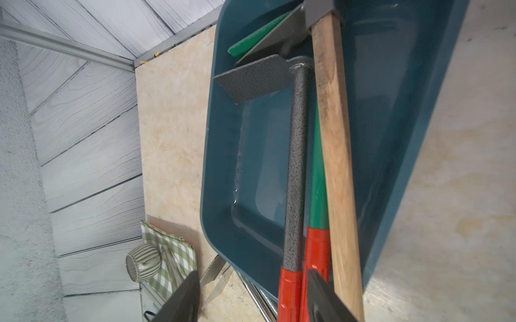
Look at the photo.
[INFO] gripper line-up move for the red grip: 4 cm to the right / 10 cm down
[INFO] fingertip plane to the red grip: 6 cm
